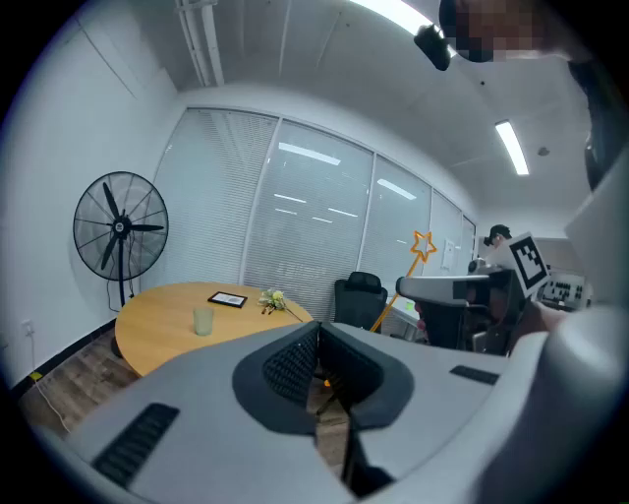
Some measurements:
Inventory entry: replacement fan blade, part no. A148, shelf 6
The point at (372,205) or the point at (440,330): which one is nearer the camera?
the point at (440,330)

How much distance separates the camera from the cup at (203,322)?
approximately 0.43 m

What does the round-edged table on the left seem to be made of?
Wood or wood laminate

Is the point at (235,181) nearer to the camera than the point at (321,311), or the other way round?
the point at (235,181)

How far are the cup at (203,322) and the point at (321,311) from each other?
approximately 1.14 m

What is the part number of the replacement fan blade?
A148

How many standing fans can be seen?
There is one standing fan.

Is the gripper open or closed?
It looks closed.

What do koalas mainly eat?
Koalas mainly eat eucalyptus leaves.

